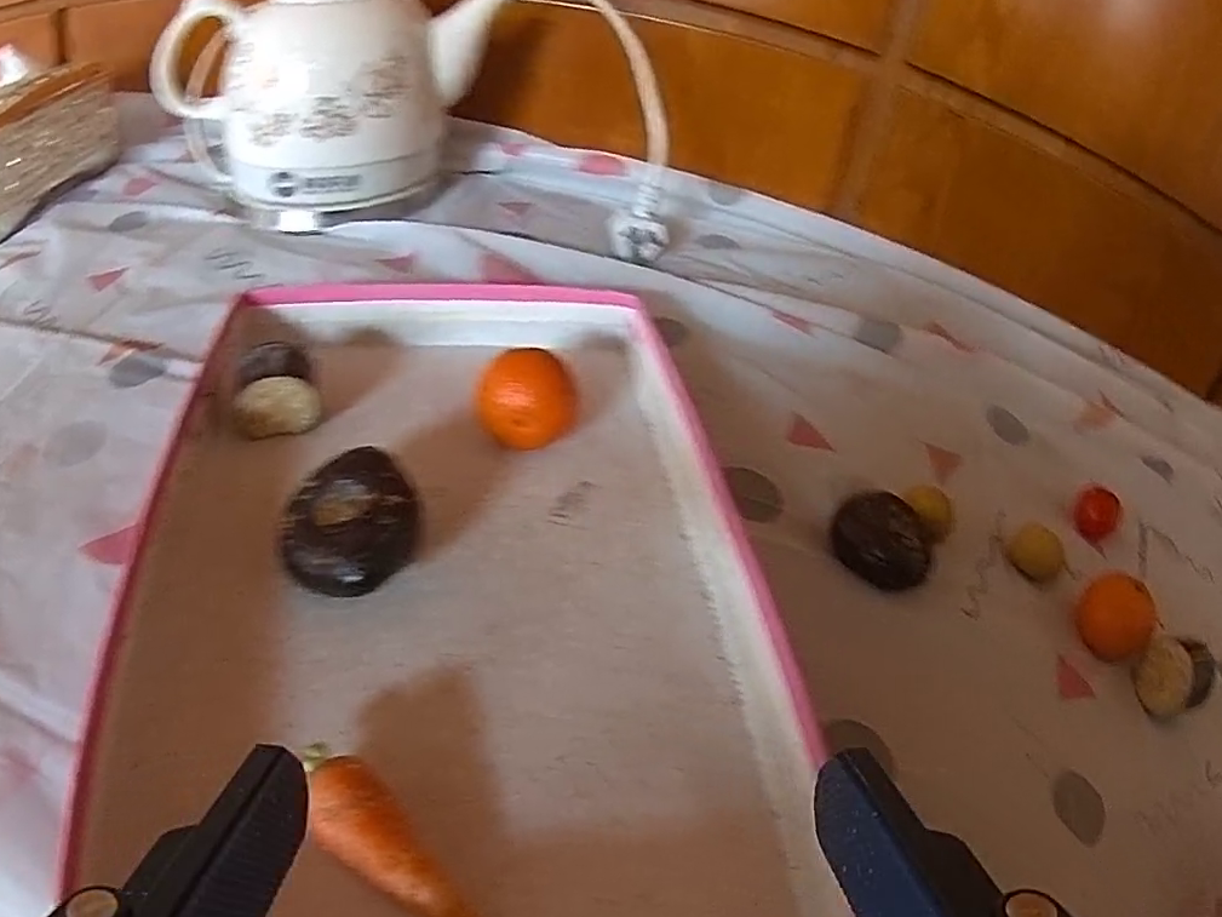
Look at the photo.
### Which should a helper touch first if told to work through the objects from right to left in this photo, the orange at 527,397 or the white kettle?
The orange

### Starting from the middle of the photo, should the arm slide right or left to avoid the carrot?
Right

### If this photo were placed immediately to the right of another photo, would the dark round fruit at 355,521 be closer to the join than to this photo's outer edge?
Yes

### Would turning the camera right swing it away from or toward the white kettle?
Away from

### With a depth crop keeping only points farther than some threshold, which of the white kettle or the carrot could be kept while the other is removed?
The white kettle

